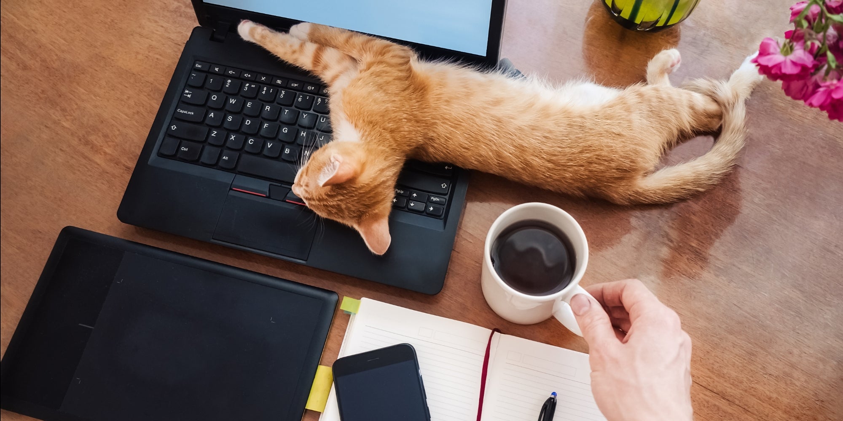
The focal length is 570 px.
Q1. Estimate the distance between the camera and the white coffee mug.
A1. It's about 16.5 in away.

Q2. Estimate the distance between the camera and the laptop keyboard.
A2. It's about 21.3 in away.

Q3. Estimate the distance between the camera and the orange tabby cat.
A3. It's about 21.7 in away.

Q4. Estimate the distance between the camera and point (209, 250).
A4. It's about 21.0 in away.

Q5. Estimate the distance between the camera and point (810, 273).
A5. It's about 19.5 in away.

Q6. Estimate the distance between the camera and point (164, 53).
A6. It's about 23.4 in away.

